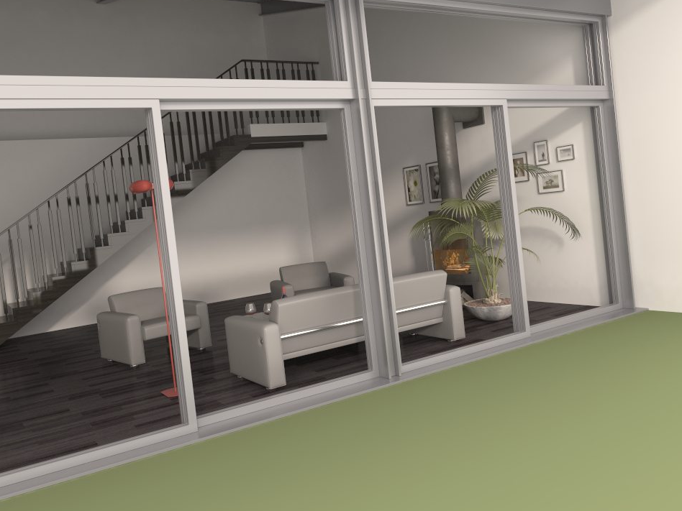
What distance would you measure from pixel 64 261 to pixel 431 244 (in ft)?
17.2

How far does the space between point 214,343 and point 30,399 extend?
216 centimetres

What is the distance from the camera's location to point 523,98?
590cm

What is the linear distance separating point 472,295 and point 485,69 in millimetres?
2921

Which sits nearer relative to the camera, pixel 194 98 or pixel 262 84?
pixel 194 98

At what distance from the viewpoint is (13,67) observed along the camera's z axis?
34.5ft

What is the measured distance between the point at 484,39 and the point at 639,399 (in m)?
5.42

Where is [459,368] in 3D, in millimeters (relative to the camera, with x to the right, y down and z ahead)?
(954, 909, 5195)

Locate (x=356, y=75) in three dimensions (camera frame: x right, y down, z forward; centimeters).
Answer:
(12, -138, 486)

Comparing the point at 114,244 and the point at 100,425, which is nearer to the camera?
the point at 100,425

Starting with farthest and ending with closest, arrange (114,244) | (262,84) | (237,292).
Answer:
(237,292) → (114,244) → (262,84)

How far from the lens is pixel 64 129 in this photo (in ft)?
36.0

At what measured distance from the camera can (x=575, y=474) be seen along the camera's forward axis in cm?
308

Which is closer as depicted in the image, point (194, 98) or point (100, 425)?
point (194, 98)

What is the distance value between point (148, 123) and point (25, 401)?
3.03 metres

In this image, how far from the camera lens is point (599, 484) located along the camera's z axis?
116 inches

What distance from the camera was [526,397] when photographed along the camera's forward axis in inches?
169

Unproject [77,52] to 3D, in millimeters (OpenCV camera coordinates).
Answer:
(-4655, -3580, 11061)

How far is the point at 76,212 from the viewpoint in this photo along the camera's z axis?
1014cm

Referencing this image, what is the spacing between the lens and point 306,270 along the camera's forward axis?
28.1 ft

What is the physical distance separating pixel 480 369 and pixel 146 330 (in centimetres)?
343

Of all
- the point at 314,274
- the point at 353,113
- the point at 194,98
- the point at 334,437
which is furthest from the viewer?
the point at 314,274

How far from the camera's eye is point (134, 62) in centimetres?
1159
